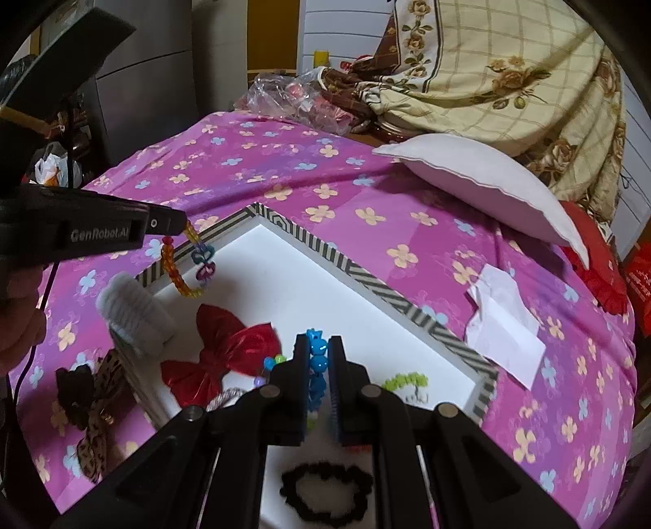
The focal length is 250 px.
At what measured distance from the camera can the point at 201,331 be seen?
19.2 centimetres

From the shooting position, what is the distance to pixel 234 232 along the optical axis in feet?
0.972

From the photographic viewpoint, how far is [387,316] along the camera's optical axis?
24.0 cm

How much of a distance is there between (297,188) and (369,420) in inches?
14.73

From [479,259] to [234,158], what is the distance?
1.616 ft

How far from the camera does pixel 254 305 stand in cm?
24.5

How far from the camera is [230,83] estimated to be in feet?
3.624

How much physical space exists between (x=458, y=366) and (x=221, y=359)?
0.218 m

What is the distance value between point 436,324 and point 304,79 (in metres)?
0.899

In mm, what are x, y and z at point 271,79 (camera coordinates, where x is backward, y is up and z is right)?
(-628, 664, -141)

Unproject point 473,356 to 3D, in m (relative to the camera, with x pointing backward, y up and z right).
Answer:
(-0.182, -0.070, 0.143)

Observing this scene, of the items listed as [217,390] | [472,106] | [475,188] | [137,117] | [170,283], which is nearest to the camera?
[217,390]

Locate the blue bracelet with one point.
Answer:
(316,358)

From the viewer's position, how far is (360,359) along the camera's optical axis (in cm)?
21.3

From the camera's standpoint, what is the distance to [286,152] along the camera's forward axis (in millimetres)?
481

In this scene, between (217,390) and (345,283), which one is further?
(345,283)

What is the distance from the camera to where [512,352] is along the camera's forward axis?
0.658ft

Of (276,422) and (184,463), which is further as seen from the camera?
(276,422)
